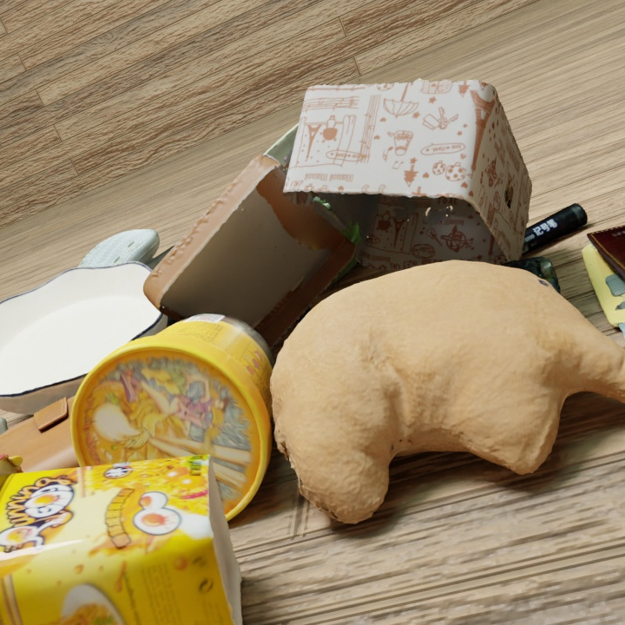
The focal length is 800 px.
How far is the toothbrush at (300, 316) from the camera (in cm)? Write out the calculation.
Opposite edges: (161, 311), (311, 308)
Physical span across the line of sight: about 14.4 cm
Span in the image = sqrt((311 - 161)^2 + (311 - 308)^2) = 150 px
Depth = focal length * physical span / span in the image = 800 * 14.4 / 150 = 76.8 cm
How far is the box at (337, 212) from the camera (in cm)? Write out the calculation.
Opposite edges: (144, 291), (524, 158)
Physical span across the line of sight: about 29.4 cm
Span in the image = sqrt((524 - 144)^2 + (291 - 158)^2) = 403 px
Depth = focal length * physical span / span in the image = 800 * 29.4 / 403 = 58.4 cm
